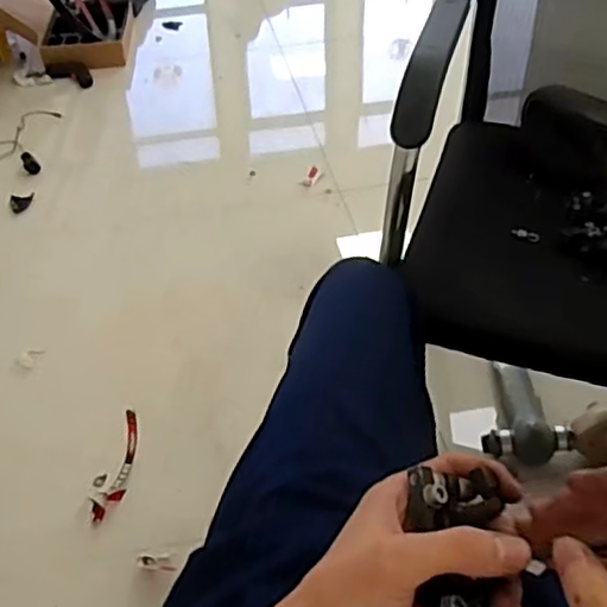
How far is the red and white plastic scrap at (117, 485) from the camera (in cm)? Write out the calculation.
Edge pixels: (138, 422), (92, 523)
Actual size ~ 18.2 cm
Apparent size = sqrt((138 - 92)**2 + (523 - 422)**2) = 111 px
Focal length ~ 730 px
Distance from the camera = focal length * actual size / apparent size = 730 * 18.2 / 111 = 119.7 cm
